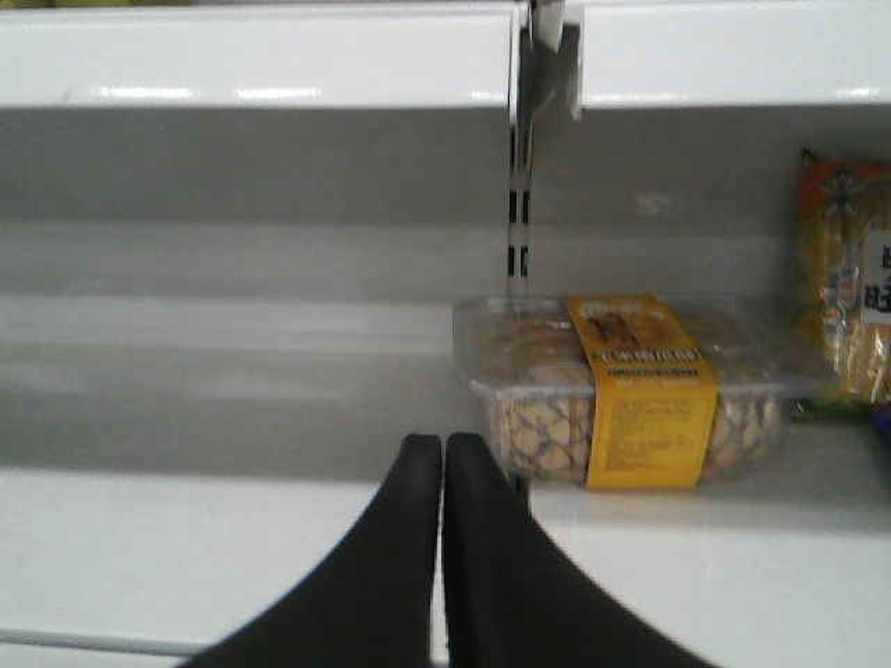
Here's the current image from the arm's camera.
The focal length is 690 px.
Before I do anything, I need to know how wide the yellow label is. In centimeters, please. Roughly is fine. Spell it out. seven centimetres
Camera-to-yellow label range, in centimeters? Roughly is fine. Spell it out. forty-one centimetres
